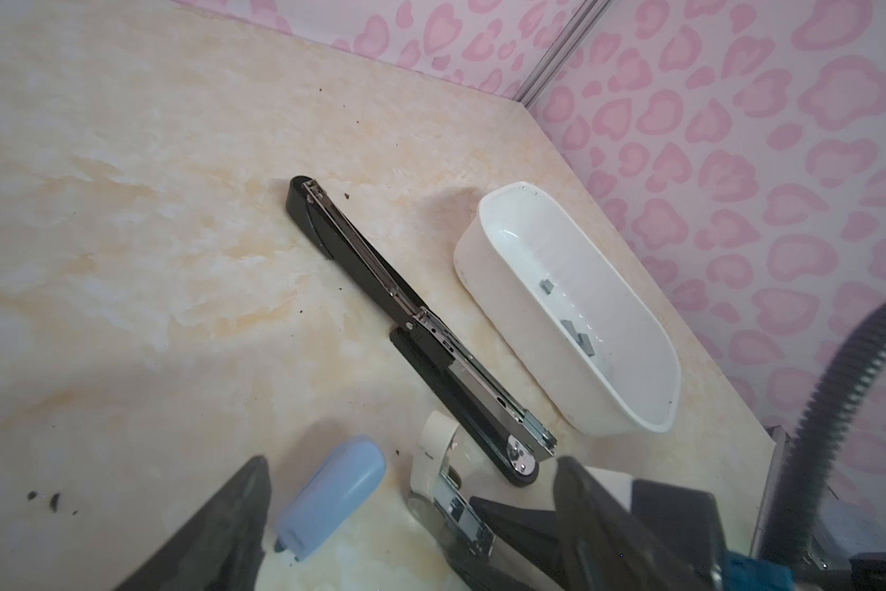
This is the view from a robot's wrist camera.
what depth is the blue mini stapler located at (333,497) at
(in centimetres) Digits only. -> 17.6
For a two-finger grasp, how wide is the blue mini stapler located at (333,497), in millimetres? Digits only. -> 26
